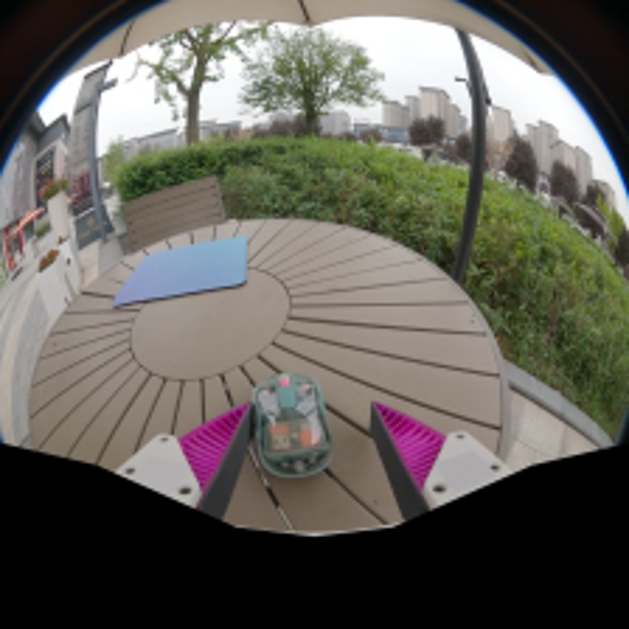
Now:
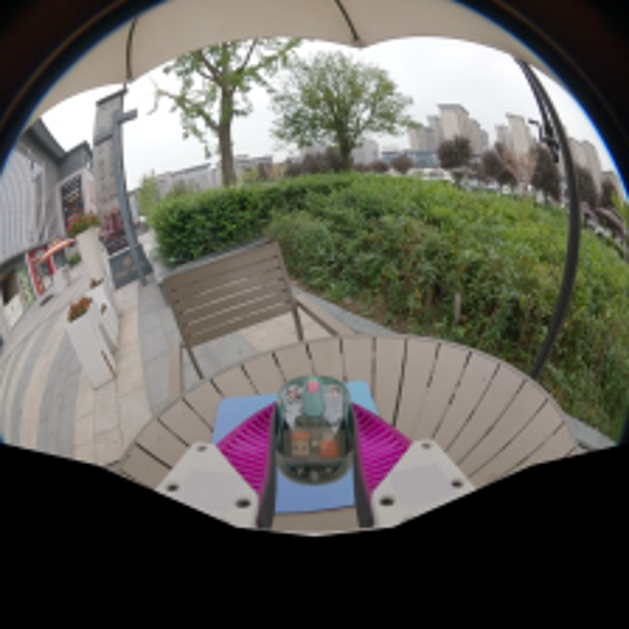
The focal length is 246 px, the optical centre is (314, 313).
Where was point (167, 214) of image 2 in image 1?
[130, 171]
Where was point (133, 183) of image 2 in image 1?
[101, 150]
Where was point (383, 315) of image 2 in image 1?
hidden
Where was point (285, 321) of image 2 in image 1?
hidden
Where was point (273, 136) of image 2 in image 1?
[241, 101]
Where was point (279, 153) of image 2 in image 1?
[244, 117]
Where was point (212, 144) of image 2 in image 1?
[180, 108]
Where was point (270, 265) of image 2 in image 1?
[209, 193]
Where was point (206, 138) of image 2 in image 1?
[175, 103]
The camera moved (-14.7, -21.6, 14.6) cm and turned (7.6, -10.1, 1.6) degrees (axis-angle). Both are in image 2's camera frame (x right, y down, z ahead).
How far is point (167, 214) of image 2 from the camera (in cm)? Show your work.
Match in image 1: (130, 171)
Lens distortion: too large to triangulate
Estimated depth ≈ 250.7 cm
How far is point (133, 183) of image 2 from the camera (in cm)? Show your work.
Match in image 1: (101, 150)
Lens distortion: too large to triangulate
Estimated depth ≈ 346.8 cm
